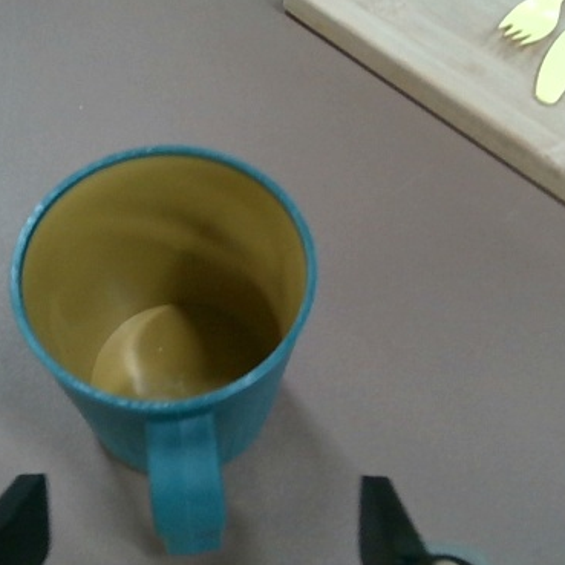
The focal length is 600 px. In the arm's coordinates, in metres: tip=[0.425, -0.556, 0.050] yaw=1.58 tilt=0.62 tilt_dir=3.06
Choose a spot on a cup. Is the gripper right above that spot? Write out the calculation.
Cup: at (166, 268)
Spot straight below the gripper: (203, 515)
Offset right in the picture ~ -0.016 m
Offset up in the picture ~ 0.096 m
Picture right, in the arm's axes = (cos(yaw), sin(yaw)) = (cos(1.58), sin(1.58)) = (-0.009, 1.000)
Picture up, in the arm's axes = (-sin(yaw), cos(yaw)) = (-1.000, -0.009)
Move = offset right * picture right + offset up * picture up = -0.016 * (-0.009, 1.000) + 0.096 * (-1.000, -0.009) = (-0.096, -0.017) m
Goal = tip + move = (0.425, -0.556) + (-0.096, -0.017) = (0.329, -0.573) m
Length of the move = sqrt((-0.096)**2 + (-0.017)**2) = 0.097 m
Lined up (within 0.02 m)? 0.097 >= 0.02, so no
